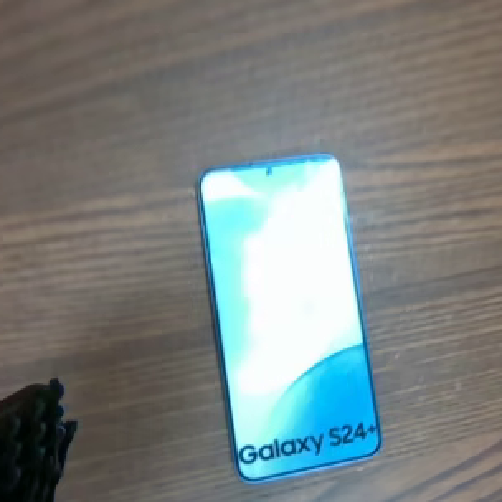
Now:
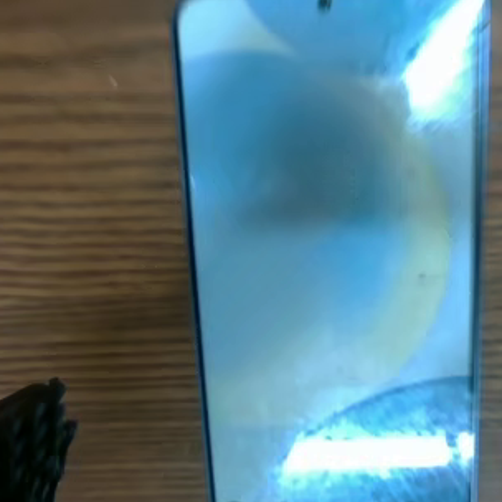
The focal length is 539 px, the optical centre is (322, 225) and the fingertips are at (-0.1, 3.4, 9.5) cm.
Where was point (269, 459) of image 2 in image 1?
[265, 411]
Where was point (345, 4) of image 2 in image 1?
[278, 172]
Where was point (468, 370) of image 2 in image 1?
[362, 341]
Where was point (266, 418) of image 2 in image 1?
[261, 385]
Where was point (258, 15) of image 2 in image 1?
[240, 180]
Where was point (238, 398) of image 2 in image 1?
[245, 376]
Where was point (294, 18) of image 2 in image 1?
[257, 180]
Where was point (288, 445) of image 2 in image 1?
[274, 401]
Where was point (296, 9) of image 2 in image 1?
[257, 176]
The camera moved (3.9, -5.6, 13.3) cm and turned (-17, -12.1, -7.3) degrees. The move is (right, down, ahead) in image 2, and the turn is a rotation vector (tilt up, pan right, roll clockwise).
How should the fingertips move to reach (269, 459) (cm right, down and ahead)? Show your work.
Match in image 1: (265, 411)
Lens distortion: small
Corrected for the turn = (265, 411) rotated by (17, 12.1, 7.3) degrees = (368, 243)
Disparity in y = 243 − 459 = -216 px
Pixels from centre = 243 − 225 = 18 px
Depth = (focal length × move down − pixels from centre × move ahead) / disparity = (539 × (-5.6) − 18 × 13.3) / (-216) = (-3018.4 − 239.4) / (-216) = -3257.8 / (-216) = 15.1 cm
Right of the camera = (x − centre x) × depth / focal length = (269 − 322) × 15.1 / 539 = -1.5 cm
Down from the camera = (y − centre y) × depth / focal length = (459 − 225) × 15.1 / 539 = 6.6 cm
Offset = (right, down, depth) − fingertips = (-1.5, 6.6, 15.1) − (-0.1, 3.4, 9.5) = (-1.4, 3.2, 5.6) cm
Would the fingertips close on that exact spot? no
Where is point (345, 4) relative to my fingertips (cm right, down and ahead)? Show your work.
Match in image 1: (278, 172)
Lens distortion: small
Corrected for the turn = (278, 172) rotated by (17, 12.1, 7.3) degrees = (413, 1)
Disparity in x = 413 − 345 = 68 px
Pixels from centre = 413 − 322 = 91 px
Depth = (focal length × move right − pixels from centre × move ahead) / disparity = (539 × 3.9 − 91 × 13.3) / 68 = (2102.1 − 1210.3) / 68 = 891.8 / 68 = 13.1 cm
Right of the camera = (x − centre x) × depth / focal length = (345 − 322) × 13.1 / 539 = 0.6 cm
Down from the camera = (y − centre y) × depth / focal length = (4 − 225) × 13.1 / 539 = -5.4 cm
Offset = (right, down, depth) − fingertips = (0.6, -5.4, 13.1) − (-0.1, 3.4, 9.5) = (0.7, -8.8, 3.6) cm
Would the fingertips close on that exact spot? no
